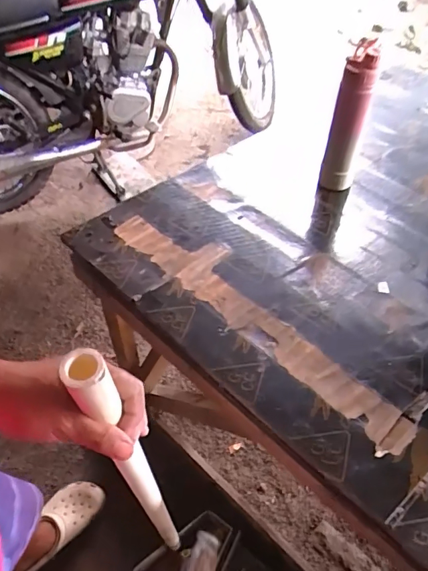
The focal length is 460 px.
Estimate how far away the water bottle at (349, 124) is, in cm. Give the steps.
Opposite edges: (369, 38), (331, 191)
Physical size ≈ 31.7 cm
Size in the image = √((369 - 331)² + (191 - 38)²) = 158 px
Distance = focal length · physical size / size in the image = 460 · 31.7 / 158 = 92.3 cm
